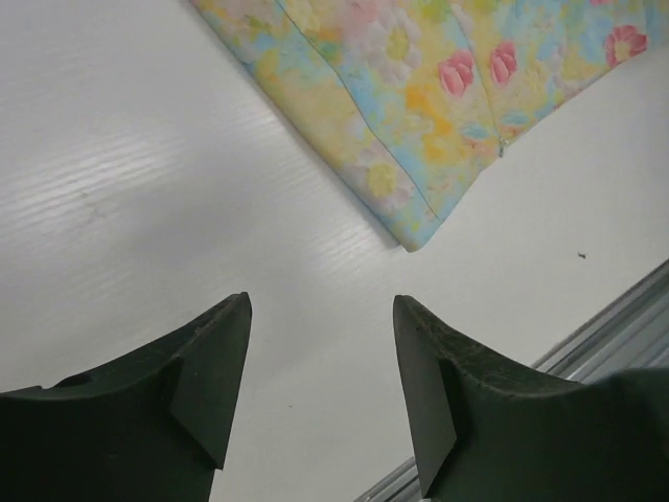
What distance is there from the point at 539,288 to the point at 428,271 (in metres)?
0.130

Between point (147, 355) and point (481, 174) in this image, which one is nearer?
point (147, 355)

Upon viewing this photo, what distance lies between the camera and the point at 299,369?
286 millimetres

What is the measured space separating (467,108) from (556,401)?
0.310 m

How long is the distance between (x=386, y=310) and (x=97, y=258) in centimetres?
19.4

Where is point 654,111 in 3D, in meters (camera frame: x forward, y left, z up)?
(0.409, -0.322, 0.143)

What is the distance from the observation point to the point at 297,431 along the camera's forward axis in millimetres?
292

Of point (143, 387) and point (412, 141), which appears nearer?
point (143, 387)

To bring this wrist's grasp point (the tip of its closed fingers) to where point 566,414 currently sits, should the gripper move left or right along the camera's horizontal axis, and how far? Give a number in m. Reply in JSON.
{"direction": "right", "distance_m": 0.030}

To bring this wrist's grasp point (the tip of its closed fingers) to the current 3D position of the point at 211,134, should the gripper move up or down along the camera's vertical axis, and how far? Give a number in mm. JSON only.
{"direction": "up", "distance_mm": 87}

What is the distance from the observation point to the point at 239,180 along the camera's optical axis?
25.3cm

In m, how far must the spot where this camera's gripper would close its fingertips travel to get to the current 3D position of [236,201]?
0.128

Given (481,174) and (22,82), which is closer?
(22,82)

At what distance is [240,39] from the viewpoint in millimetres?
242

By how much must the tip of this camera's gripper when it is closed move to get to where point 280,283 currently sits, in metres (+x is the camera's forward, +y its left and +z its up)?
(0.122, 0.032, -0.004)

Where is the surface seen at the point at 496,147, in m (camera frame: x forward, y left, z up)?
(0.331, -0.129, 0.085)

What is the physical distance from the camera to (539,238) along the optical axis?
14.44 inches

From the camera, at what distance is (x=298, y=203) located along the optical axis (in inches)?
10.61

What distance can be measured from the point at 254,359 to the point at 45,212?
0.147 meters

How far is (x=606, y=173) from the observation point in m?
0.392

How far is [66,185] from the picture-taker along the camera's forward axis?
217 millimetres

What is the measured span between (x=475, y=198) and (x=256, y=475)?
0.266m

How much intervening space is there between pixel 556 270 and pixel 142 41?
0.376 meters

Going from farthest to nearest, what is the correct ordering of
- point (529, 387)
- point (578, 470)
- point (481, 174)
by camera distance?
point (481, 174), point (529, 387), point (578, 470)

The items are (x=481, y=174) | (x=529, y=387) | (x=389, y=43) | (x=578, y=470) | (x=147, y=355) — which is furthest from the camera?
(x=481, y=174)

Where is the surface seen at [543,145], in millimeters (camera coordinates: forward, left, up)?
(353, -180, 93)

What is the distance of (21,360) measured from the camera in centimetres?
21.8
